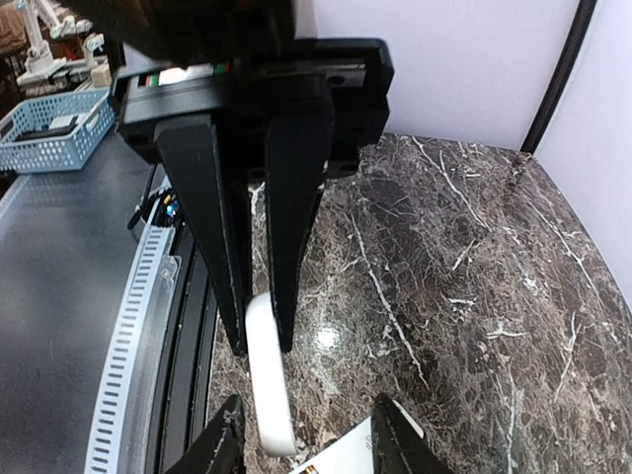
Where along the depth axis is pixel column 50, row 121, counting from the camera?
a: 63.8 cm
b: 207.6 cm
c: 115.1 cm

a

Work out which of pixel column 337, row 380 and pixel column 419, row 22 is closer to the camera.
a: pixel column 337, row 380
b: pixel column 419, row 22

a

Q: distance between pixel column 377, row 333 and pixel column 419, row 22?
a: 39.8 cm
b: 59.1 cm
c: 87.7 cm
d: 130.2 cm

b

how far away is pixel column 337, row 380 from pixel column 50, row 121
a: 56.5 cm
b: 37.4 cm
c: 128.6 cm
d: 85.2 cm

d

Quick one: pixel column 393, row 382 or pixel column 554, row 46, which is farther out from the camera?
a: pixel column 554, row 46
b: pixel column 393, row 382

a

